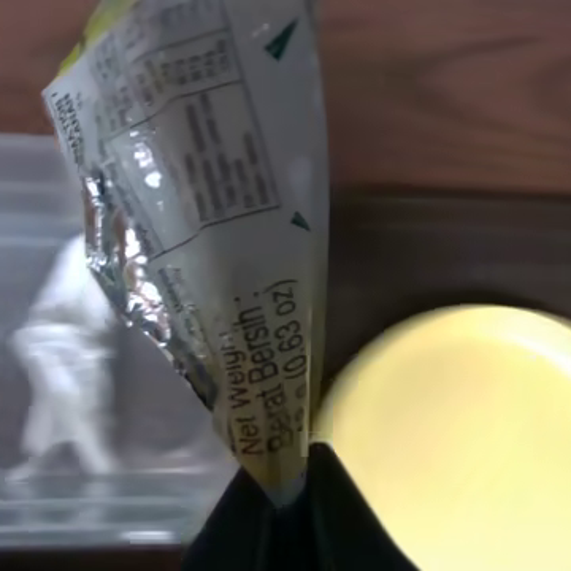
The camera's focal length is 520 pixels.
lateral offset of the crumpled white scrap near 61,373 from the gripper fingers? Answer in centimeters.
Left 10.9 cm.
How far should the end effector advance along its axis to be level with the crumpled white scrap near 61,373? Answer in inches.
Around 5.3 in.
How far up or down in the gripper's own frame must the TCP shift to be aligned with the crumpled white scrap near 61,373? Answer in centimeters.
Down 7.5 cm.
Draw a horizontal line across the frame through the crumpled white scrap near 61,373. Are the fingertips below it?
Yes.
